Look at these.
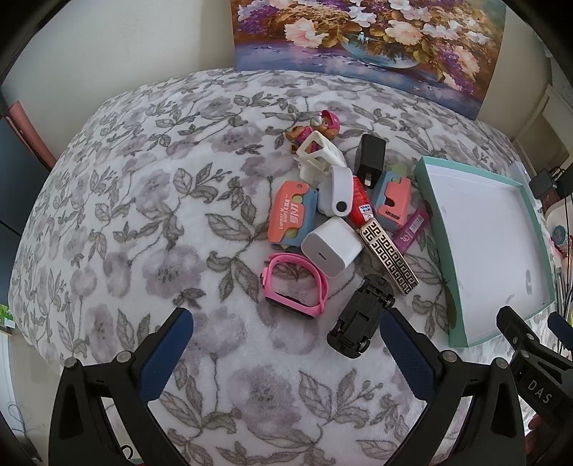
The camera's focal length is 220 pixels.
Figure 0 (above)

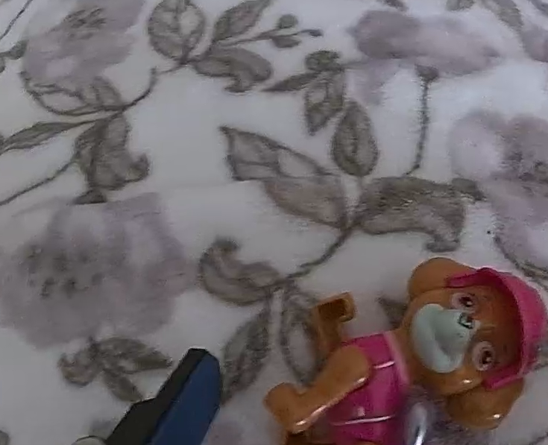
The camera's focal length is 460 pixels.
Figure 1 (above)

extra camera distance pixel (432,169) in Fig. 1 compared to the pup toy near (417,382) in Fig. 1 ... 51 mm.
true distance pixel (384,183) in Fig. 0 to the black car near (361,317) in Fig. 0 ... 151 mm.
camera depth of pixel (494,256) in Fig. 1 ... 141 mm.
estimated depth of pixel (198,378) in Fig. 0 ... 169 mm.
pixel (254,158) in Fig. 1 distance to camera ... 158 mm.
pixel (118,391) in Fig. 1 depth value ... 126 mm.
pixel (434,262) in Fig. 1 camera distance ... 124 mm.
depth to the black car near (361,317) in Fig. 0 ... 166 mm.
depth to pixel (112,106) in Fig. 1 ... 169 mm.
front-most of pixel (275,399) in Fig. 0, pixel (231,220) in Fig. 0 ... Pixel (275,399) in Fig. 0.
